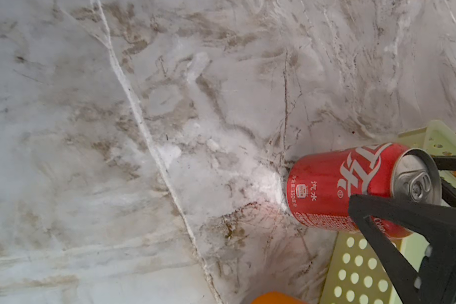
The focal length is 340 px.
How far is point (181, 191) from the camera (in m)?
0.265
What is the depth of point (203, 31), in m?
0.283
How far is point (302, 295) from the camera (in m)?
0.318
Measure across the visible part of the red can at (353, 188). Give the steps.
Actual size ≈ 12.0 cm
Endpoints: (286, 199), (438, 175)
Size in the image = √((438 - 286)² + (199 - 175)²) = 154 px
